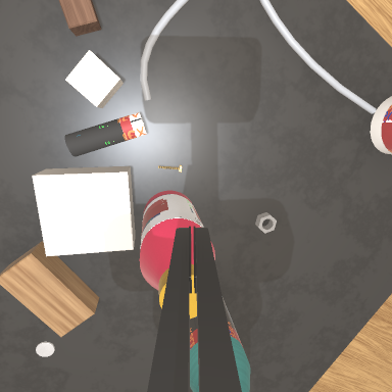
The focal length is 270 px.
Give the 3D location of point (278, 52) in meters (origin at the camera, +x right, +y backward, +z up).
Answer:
(0.080, -0.265, 0.140)

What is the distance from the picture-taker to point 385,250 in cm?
35.1

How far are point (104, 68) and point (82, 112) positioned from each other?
0.05 meters

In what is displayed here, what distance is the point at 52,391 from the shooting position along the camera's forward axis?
1.075 ft

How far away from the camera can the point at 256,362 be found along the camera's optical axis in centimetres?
36.7

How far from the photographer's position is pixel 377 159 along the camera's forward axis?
0.31m

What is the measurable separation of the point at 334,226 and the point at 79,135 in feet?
0.98

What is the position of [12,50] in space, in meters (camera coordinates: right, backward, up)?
(-0.157, -0.230, 0.124)

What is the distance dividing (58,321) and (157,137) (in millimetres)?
210

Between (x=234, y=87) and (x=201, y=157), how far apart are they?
0.08 metres

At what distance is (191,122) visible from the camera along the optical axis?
10.61 inches

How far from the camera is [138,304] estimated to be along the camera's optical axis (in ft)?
1.03

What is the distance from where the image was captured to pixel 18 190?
0.26 metres

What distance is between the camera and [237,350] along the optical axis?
216mm

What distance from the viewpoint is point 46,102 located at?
0.24 meters

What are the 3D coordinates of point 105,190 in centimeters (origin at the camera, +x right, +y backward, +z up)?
(-8.1, -24.0, 0.5)
